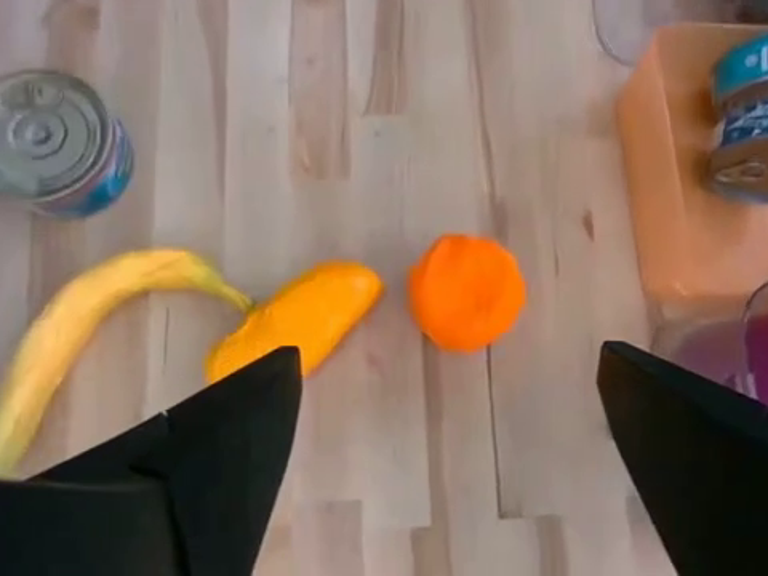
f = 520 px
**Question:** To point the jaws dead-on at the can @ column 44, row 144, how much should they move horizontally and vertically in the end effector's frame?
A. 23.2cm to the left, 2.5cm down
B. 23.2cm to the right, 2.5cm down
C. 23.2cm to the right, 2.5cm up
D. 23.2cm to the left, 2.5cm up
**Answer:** D

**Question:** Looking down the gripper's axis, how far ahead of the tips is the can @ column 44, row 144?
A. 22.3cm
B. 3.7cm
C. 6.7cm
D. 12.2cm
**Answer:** A

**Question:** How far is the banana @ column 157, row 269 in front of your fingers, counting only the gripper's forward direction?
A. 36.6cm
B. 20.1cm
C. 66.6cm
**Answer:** B

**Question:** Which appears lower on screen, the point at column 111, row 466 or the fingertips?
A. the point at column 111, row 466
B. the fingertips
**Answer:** A

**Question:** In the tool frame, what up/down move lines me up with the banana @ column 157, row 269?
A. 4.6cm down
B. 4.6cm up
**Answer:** A

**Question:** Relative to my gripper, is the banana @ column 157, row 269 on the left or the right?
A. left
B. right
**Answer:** A

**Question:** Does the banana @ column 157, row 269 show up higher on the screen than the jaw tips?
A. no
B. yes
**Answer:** B

